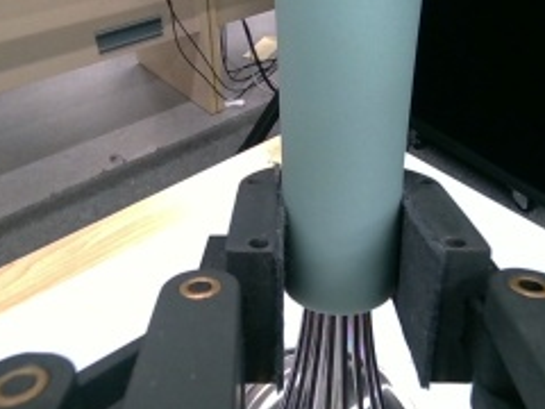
[request] Depth to the spot at pixel (393, 28), please. [centimetres] No need to be exact.
[reply] 8 centimeters.
[request] So how far away from us is the spot at pixel (509, 10) in this picture? [centimetres] No need to be exact.
[reply] 107 centimeters.
[request] how far apart the whisk handle at (346, 103) and the spot at pixel (166, 296)
[centimetres] No need to be exact.
[reply] 4 centimeters.
[request] In this picture, how far from the camera is the spot at pixel (493, 326)? [centimetres] No need to be exact.
[reply] 7 centimeters.
